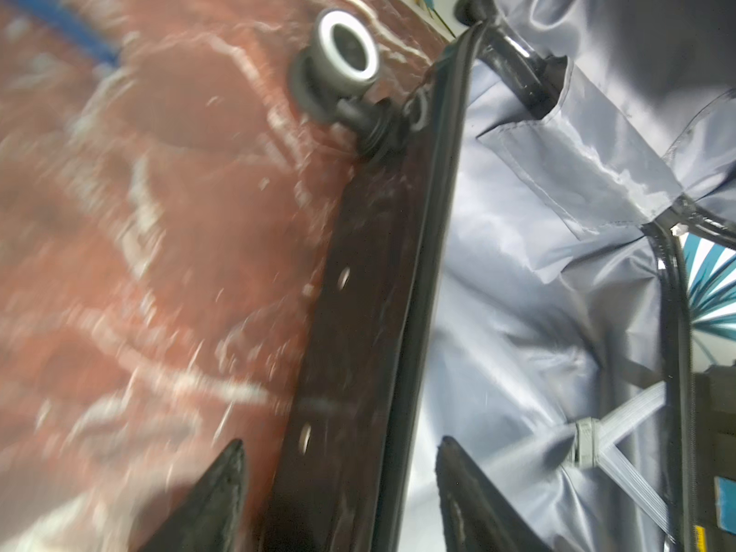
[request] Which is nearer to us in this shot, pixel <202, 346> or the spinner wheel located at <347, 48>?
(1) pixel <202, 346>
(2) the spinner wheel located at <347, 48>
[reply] (1)
